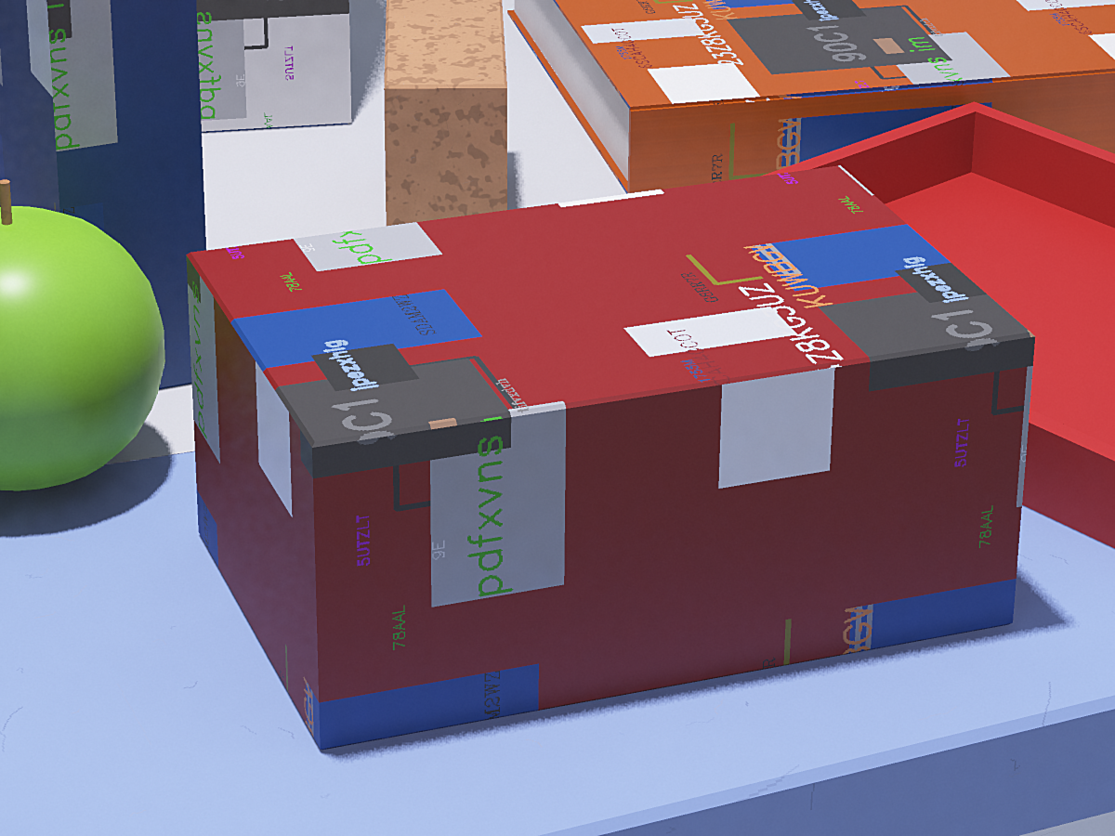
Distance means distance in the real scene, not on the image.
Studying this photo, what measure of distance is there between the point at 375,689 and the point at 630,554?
0.194 feet

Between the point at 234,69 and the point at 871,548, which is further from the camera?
the point at 234,69

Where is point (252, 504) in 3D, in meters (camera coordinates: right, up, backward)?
(-0.065, -0.018, -0.719)

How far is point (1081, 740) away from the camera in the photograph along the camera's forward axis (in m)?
0.71

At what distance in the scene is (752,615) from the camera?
0.72 m

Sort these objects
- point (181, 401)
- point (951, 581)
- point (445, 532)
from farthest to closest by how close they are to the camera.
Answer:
1. point (181, 401)
2. point (951, 581)
3. point (445, 532)

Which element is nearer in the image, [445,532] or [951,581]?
[445,532]

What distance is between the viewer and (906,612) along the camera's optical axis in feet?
2.39

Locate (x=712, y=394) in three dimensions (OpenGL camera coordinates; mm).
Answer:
(31, 5, -688)

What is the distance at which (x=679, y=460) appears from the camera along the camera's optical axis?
27.27 inches

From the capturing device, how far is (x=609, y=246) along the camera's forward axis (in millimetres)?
748

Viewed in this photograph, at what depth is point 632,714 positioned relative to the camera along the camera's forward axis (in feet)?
2.32

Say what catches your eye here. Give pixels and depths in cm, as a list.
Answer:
- box (444, 110): 88.0 cm

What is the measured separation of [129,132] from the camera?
809 millimetres

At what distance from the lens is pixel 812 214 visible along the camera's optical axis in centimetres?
76.6

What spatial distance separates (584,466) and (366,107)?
352 millimetres

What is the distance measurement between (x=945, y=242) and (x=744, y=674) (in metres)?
0.23

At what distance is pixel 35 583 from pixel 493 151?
19.6 centimetres
